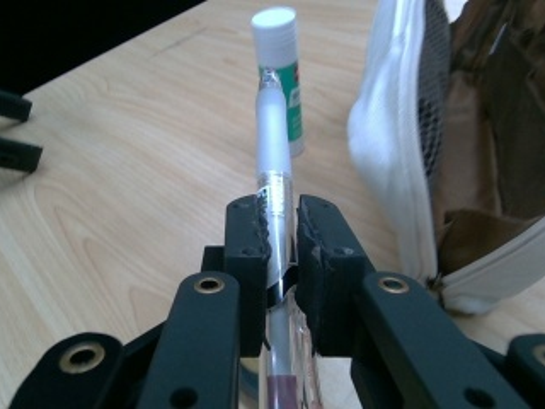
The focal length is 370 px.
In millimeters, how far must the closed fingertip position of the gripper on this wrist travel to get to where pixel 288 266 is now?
20

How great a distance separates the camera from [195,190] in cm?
26.2

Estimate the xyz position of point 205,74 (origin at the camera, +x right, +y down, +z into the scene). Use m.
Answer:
(-0.069, -0.134, 0.376)

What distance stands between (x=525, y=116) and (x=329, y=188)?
4.40 inches

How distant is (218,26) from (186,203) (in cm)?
29.8

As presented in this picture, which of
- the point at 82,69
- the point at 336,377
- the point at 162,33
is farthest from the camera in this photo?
the point at 162,33

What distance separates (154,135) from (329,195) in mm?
165

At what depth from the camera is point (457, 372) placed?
0.052 meters

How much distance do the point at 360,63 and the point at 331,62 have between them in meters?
0.027

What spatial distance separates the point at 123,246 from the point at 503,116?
9.84 inches

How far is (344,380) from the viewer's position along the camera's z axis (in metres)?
0.167

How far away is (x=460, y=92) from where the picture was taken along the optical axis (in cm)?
28.9

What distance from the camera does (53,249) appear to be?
9.43 inches

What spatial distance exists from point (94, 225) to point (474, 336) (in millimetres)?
234

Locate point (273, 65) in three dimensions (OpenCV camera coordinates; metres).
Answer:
(0.000, -0.082, 0.219)

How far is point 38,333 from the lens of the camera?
199mm

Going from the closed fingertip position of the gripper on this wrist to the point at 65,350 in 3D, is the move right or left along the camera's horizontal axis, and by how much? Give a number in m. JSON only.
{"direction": "left", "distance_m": 0.033}

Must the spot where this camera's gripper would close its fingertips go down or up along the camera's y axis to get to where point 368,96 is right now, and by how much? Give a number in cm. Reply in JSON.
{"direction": "up", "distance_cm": 5.1}

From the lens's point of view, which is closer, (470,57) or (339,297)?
(339,297)

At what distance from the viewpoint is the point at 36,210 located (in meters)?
0.269

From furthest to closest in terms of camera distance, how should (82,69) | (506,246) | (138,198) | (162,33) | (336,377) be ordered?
1. (162,33)
2. (82,69)
3. (138,198)
4. (336,377)
5. (506,246)

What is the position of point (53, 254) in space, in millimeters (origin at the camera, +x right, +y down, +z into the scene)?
(-146, 34, 236)

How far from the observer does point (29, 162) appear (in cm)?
28.8

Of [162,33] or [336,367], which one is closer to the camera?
[336,367]

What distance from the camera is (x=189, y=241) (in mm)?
231

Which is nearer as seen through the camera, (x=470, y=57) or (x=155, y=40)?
(x=470, y=57)

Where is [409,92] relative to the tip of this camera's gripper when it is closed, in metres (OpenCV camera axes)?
(0.048, -0.047, 0.024)
